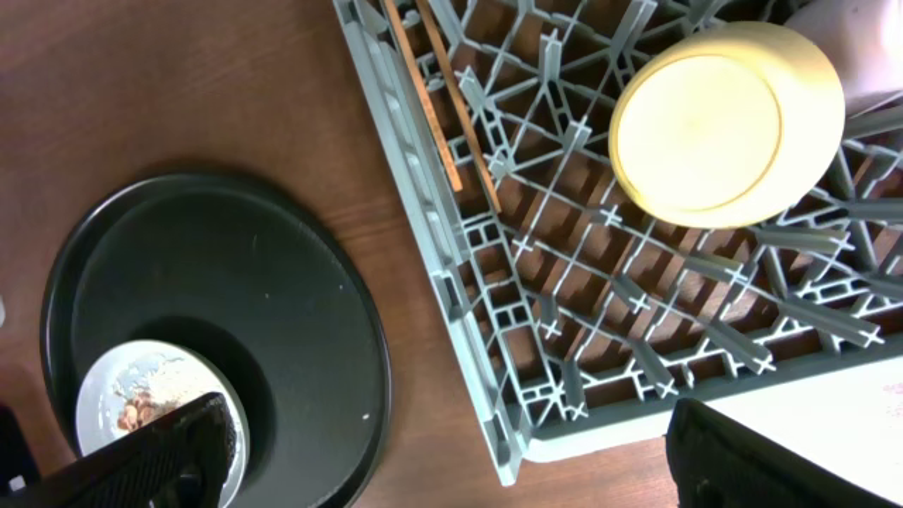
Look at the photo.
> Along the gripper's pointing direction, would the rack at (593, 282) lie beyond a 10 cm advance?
Yes.
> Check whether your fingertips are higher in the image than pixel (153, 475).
Yes.
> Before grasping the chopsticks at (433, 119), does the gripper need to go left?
Yes.
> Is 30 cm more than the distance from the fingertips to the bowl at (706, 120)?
Yes.
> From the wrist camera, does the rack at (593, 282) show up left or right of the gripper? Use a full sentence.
The side of the gripper that the rack at (593, 282) is on is the right.
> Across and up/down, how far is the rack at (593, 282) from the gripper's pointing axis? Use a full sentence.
In the end effector's frame, pointing the fingers straight at the rack at (593, 282) calls for a shift of 11.1 cm to the right and 9.8 cm down.
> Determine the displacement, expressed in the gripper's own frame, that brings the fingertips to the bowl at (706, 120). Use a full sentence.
The hand-frame displacement from the fingertips to the bowl at (706, 120) is 13.4 cm to the right, 3.5 cm up and 17.3 cm forward.
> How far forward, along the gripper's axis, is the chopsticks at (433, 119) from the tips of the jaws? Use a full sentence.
The forward offset of the chopsticks at (433, 119) from the gripper's fingertips along the approach axis is 28.3 cm.
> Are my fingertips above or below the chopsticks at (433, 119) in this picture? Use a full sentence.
In the picture, the fingertips are below the chopsticks at (433, 119).
